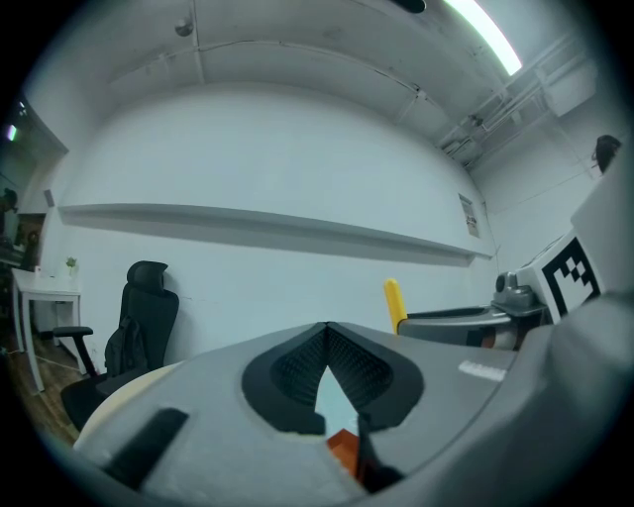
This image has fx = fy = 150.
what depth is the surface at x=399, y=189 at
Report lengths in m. 1.025
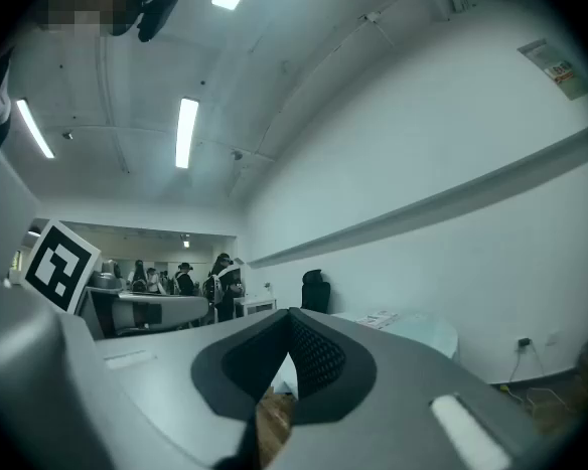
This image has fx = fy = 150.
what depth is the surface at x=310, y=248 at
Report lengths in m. 1.893
